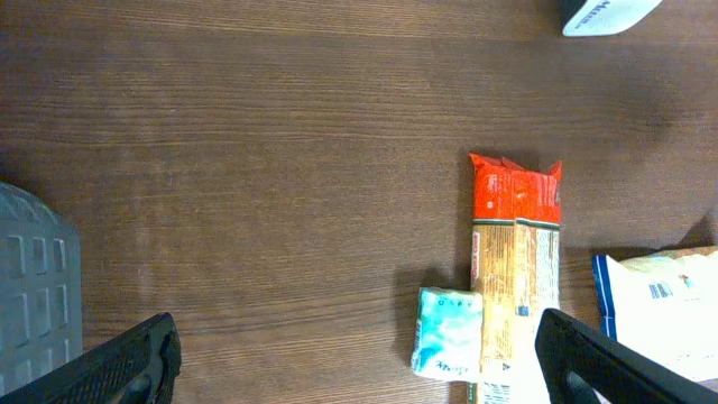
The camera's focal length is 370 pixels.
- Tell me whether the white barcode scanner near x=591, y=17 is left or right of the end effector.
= right
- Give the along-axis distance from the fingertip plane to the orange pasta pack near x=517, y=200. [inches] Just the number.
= 9.0
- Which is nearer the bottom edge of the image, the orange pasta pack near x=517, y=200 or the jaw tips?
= the jaw tips
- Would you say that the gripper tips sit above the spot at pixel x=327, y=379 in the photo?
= yes
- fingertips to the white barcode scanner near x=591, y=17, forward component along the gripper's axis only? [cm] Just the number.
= 34.6
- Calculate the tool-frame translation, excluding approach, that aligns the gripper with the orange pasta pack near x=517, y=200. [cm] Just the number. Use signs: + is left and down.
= [-14.4, 7.2]
